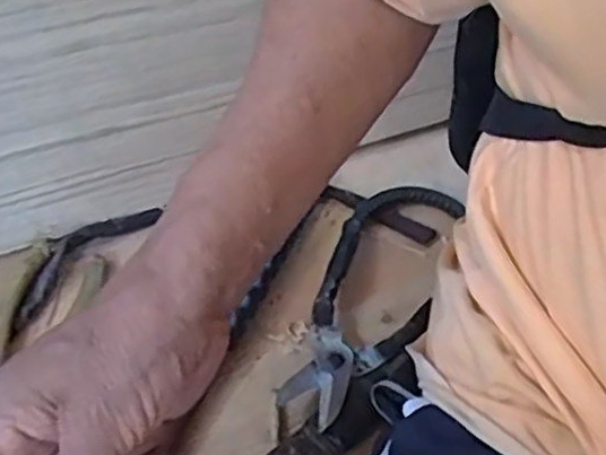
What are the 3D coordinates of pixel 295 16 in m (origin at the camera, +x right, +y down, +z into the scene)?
(-0.003, -0.096, 0.351)

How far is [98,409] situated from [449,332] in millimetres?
176

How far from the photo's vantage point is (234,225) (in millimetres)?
318

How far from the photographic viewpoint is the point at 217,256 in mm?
313

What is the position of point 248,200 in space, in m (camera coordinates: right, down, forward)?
(-0.022, -0.011, 0.323)

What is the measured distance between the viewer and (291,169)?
33.7 centimetres

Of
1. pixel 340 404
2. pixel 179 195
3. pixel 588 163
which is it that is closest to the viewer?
pixel 588 163

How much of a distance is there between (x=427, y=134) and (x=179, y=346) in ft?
1.239

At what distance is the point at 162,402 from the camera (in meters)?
0.301

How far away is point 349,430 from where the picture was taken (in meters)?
0.441

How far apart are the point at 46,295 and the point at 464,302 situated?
27.2 cm

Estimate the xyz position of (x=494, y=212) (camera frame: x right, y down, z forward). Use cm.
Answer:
(9.1, -0.7, 35.1)

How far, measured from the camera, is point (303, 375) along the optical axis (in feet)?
1.494

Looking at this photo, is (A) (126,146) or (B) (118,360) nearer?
(B) (118,360)

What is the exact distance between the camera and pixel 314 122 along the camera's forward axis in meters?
0.342

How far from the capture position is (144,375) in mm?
294

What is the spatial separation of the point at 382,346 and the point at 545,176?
0.199 metres

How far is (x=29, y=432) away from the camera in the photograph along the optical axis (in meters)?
0.295

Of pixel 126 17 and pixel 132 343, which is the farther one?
pixel 126 17

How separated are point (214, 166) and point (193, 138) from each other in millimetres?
225

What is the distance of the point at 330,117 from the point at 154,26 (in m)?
0.209

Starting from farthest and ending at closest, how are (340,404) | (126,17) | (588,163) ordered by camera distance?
1. (126,17)
2. (340,404)
3. (588,163)

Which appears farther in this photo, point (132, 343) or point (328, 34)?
point (328, 34)
